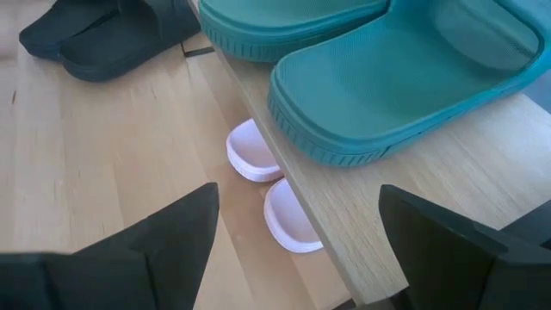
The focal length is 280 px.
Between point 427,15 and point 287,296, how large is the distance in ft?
0.850

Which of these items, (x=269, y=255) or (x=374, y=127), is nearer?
(x=374, y=127)

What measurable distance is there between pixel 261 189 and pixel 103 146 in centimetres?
19.3

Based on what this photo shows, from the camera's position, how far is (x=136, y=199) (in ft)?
0.975

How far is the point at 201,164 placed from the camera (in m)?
0.324

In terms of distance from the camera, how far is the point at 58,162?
314mm

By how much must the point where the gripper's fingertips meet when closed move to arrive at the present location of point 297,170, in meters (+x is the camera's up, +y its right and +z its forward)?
(0.011, 0.002, 0.043)

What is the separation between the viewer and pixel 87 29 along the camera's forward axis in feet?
1.338

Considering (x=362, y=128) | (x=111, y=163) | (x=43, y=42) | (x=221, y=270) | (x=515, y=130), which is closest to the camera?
(x=362, y=128)

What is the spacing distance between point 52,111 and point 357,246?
39.8cm

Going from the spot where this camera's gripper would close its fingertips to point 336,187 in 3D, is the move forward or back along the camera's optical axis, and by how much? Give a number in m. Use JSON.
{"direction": "forward", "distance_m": 0.039}

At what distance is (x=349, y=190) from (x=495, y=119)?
0.111 metres

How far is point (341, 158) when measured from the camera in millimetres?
139

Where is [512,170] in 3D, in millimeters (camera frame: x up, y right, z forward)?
(-8, 134, 156)

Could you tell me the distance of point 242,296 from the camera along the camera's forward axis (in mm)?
256

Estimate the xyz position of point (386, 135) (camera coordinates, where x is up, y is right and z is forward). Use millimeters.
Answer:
(10, 54, 134)

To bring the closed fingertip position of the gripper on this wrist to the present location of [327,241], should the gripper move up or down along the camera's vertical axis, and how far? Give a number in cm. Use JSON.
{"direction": "down", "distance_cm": 2.3}

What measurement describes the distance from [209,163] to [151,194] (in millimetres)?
71

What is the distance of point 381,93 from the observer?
16.0cm

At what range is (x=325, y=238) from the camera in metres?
0.135

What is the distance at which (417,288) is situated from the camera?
83mm

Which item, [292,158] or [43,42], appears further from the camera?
[43,42]

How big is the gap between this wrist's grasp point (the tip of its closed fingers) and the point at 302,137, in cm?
4.3

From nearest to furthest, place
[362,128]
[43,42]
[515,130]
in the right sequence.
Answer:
[362,128] < [515,130] < [43,42]

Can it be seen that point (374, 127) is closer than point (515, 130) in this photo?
Yes

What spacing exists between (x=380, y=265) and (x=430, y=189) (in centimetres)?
5.1

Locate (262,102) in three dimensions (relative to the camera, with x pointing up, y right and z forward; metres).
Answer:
(0.033, -0.007, 0.174)
